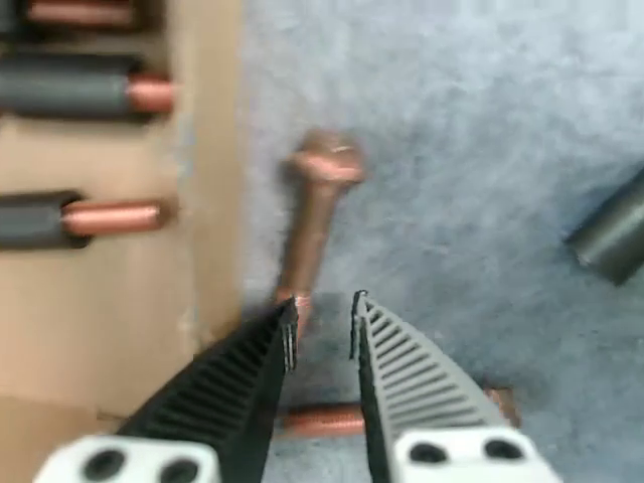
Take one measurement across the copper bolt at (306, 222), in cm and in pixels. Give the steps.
Actual size ~ 5.6 cm
Opposite edges: (276, 298), (341, 135)
Size in pixels = sqrt((341 - 276)**2 + (298 - 135)**2) = 175 px
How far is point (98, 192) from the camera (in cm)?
14.3
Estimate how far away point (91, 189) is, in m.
0.14
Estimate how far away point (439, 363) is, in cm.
9.6
